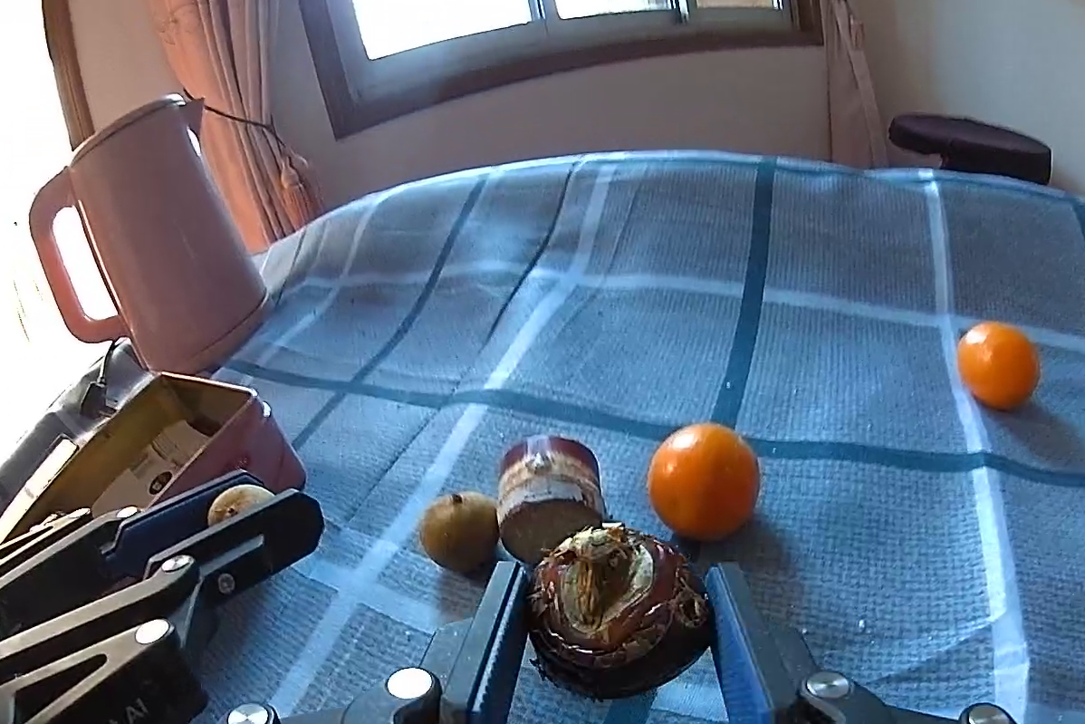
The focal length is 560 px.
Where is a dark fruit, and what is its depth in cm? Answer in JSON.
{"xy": [619, 612], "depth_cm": 10.1}
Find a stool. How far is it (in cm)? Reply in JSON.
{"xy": [971, 146], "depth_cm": 131.4}
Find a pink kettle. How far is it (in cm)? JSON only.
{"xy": [171, 256], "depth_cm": 32.1}
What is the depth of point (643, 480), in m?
0.198
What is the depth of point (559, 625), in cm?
10.3
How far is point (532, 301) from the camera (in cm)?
29.4
